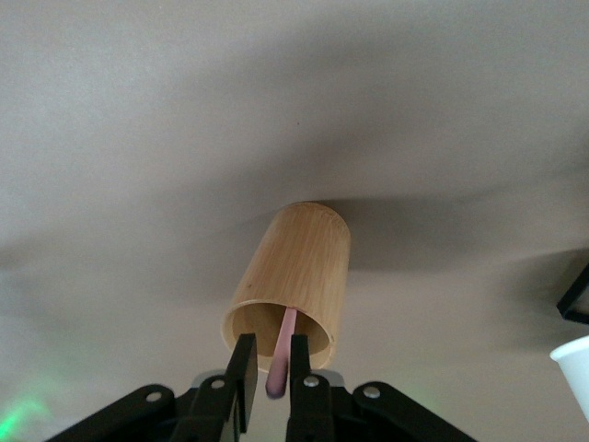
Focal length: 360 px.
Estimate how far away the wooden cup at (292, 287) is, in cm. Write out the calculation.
Real size ≈ 7.8 cm
Edge pixels: (241, 279), (343, 296)
Size in pixels = √((343 − 241)² + (296 − 279)²) = 103 px
Distance from the camera = focal length × real size / size in pixels = 360 × 7.8 / 103 = 27.3 cm
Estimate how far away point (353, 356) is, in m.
0.428
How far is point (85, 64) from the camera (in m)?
0.300
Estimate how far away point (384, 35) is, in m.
0.240
